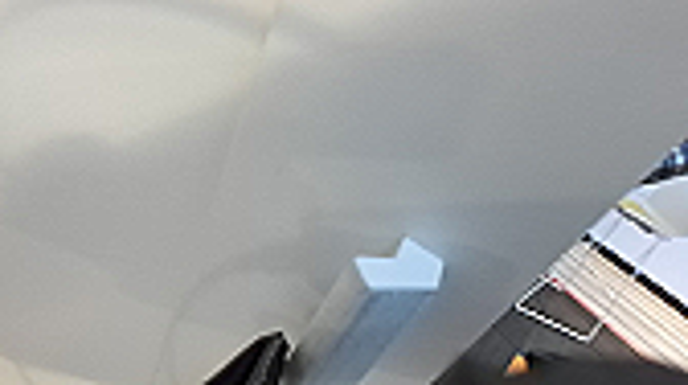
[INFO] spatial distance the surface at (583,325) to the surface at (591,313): 0.28 m
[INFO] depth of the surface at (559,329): 2.17 m
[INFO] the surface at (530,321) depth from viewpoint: 2.08 m
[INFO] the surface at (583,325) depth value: 2.32 m
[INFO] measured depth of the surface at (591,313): 2.52 m
